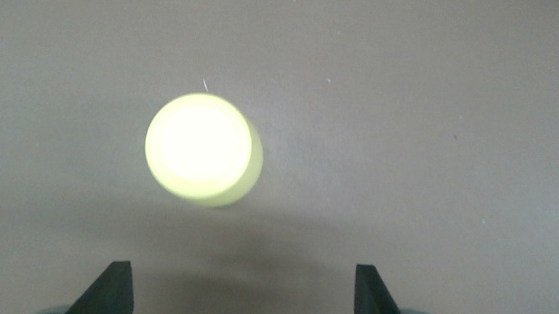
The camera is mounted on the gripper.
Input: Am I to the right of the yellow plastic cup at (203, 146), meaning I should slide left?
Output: yes
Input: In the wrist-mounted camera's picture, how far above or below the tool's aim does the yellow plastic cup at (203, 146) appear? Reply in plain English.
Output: Viewed through the wrist-mounted camera, the yellow plastic cup at (203, 146) is displaced vertically from the gripper's boresight by 4.9 cm up.
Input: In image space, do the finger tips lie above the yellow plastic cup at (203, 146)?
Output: No.
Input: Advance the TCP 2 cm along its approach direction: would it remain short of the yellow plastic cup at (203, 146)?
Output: yes
